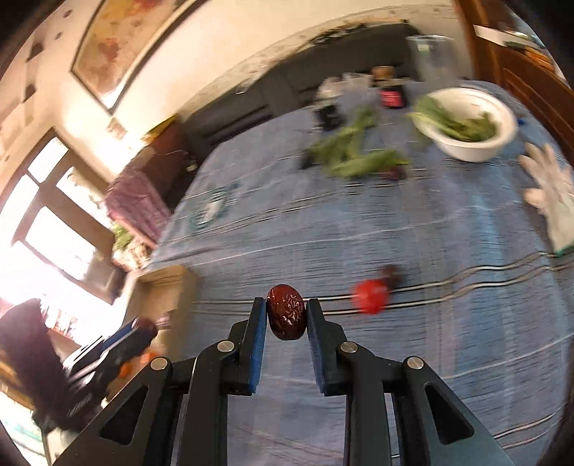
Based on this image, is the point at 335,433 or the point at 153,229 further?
the point at 153,229

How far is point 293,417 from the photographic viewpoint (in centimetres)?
16.2

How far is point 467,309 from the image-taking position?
13.5 centimetres

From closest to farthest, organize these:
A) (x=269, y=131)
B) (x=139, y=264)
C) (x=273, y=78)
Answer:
(x=269, y=131) < (x=273, y=78) < (x=139, y=264)

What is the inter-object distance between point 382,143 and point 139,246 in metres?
2.002

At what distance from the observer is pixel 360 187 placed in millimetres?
271

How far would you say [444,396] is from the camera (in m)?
0.044

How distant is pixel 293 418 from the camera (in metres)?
0.162

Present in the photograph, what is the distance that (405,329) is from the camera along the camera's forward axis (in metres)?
0.161

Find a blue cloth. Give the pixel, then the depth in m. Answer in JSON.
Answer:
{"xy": [413, 233], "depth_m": 0.202}

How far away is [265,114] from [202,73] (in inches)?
27.46

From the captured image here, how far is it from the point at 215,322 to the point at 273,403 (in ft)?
0.456

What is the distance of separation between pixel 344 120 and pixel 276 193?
8.58 inches

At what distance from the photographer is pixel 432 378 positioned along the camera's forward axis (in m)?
0.054

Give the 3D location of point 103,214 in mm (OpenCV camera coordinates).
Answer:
(-2706, -507, 2462)

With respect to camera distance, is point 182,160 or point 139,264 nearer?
point 182,160

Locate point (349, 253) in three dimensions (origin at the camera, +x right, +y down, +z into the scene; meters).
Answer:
(0.072, 0.007, 0.231)

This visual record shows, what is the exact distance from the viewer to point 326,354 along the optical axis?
7.6 cm

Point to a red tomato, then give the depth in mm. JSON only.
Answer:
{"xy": [371, 296], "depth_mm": 173}

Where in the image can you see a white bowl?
(470, 147)
